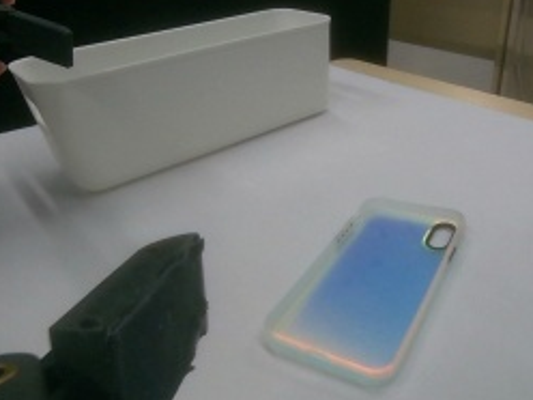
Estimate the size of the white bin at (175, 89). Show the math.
Actual span ~ 26.4 cm
Opposite edges: (41, 129), (327, 68)
Span in the image = sqrt((327 - 41)**2 + (129 - 68)**2) = 292 px
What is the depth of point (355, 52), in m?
1.529
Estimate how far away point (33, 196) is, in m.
0.365
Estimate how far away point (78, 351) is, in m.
0.061
